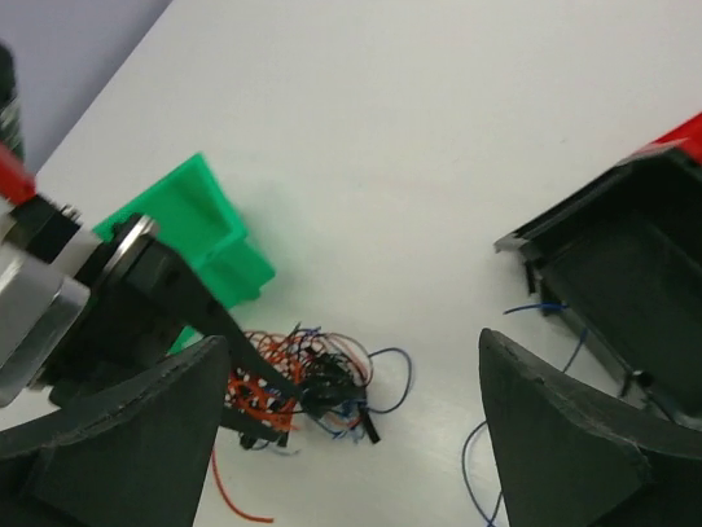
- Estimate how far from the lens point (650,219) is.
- ~37.1 cm.
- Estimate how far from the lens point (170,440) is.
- ~10.6 cm.
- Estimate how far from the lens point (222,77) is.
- ~66.1 cm.
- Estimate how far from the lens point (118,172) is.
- ~63.6 cm.
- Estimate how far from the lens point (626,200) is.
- ~37.1 cm.
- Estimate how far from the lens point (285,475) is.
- ~37.9 cm.
